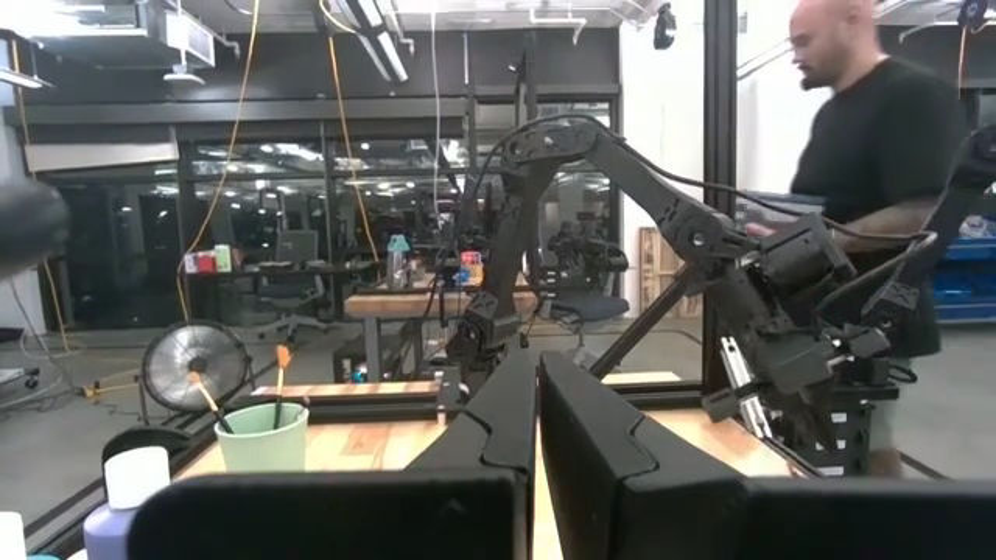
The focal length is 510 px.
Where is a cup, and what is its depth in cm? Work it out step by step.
Position in the image: (260, 450)
Endpoints: (217, 437), (305, 437)
Span in the image = 305 - 217 = 88 px
Real span ≈ 7.6 cm
Distance from the camera = focal length · real span / span in the image = 510 · 7.6 / 88 = 44.0 cm
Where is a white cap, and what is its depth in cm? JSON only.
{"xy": [136, 469], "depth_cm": 26.6}
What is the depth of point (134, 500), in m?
0.261
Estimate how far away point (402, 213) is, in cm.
415.1
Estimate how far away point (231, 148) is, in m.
4.138
